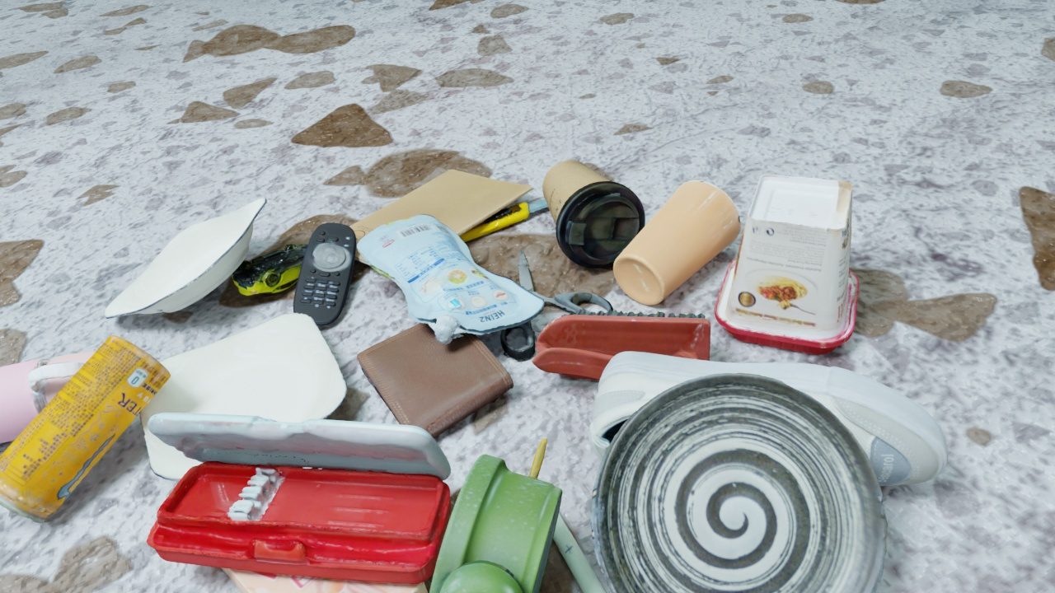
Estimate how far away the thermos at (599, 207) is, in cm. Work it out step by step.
Edge pixels: (583, 162), (583, 266)
Real span parallel to the image plane ≈ 11.0 cm
Span in pixels = 266 - 162 = 104 px
Focal length ≈ 760 px
Depth = focal length · real span / span in pixels = 760 · 11.0 / 104 = 80.4 cm
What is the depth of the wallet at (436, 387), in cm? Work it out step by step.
Edge pixels: (385, 404), (483, 342)
Real span parallel to the image plane ≈ 10.1 cm
Span in pixels = √((483 - 385)² + (404 - 342)²) = 116 px
Depth = focal length · real span / span in pixels = 760 · 10.1 / 116 = 66.2 cm
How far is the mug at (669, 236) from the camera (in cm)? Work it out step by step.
Edge pixels: (625, 294), (726, 193)
Real span parallel to the image plane ≈ 13.9 cm
Span in pixels = √((726 - 625)² + (294 - 193)²) = 143 px
Depth = focal length · real span / span in pixels = 760 · 13.9 / 143 = 73.9 cm
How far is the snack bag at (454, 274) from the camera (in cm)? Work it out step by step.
Edge pixels: (373, 230), (503, 329)
Real span parallel to the image plane ≈ 15.6 cm
Span in pixels = √((503 - 373)² + (329 - 230)²) = 163 px
Depth = focal length · real span / span in pixels = 760 · 15.6 / 163 = 72.7 cm
